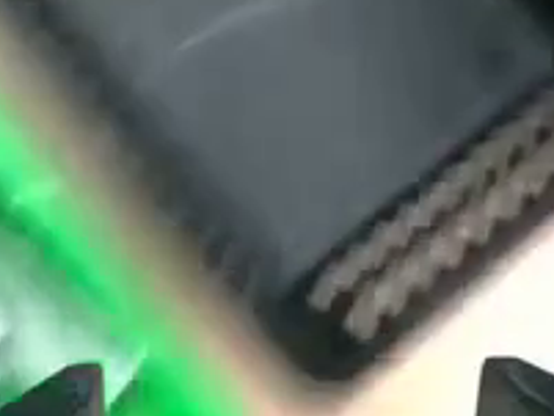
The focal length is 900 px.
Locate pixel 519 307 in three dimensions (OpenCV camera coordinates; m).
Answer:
(0.056, 0.023, 0.213)

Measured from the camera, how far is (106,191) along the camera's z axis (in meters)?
0.201

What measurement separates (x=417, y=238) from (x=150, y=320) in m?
0.063

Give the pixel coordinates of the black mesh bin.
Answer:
(279, 45)

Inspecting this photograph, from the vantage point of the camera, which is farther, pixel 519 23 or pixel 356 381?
pixel 519 23

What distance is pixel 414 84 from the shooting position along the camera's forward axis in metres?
0.209

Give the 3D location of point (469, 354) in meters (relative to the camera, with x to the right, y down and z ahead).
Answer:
(0.044, 0.034, 0.210)

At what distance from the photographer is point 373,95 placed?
0.679ft

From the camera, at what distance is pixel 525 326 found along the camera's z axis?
0.212 meters

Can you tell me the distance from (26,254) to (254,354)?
0.057m

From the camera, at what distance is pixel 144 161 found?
164mm

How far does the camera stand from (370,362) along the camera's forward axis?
0.505 ft

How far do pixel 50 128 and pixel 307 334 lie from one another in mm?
80

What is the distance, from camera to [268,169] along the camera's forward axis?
0.202m

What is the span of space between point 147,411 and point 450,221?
0.071 metres

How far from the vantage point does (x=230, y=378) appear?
0.202m
